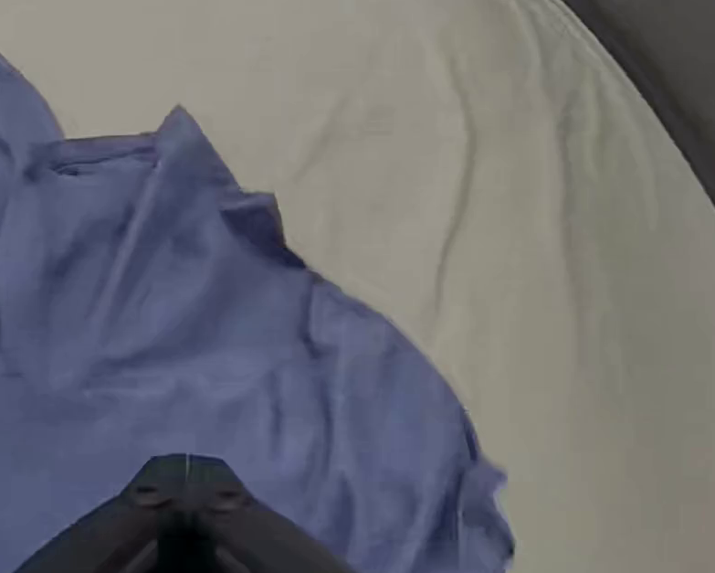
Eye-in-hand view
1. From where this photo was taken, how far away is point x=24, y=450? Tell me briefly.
Seen from the camera, point x=24, y=450 lies at a depth of 168 mm.
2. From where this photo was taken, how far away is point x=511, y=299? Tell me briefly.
Seen from the camera, point x=511, y=299 lies at a depth of 361 mm.
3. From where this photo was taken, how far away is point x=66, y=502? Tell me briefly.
Seen from the camera, point x=66, y=502 lies at a depth of 165 mm.
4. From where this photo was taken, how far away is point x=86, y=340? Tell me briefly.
Seen from the camera, point x=86, y=340 lies at a depth of 239 mm.
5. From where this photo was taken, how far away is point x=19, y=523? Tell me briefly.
Seen from the camera, point x=19, y=523 lies at a depth of 153 mm.
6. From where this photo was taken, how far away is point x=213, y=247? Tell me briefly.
Seen from the camera, point x=213, y=247 lies at a depth of 295 mm.
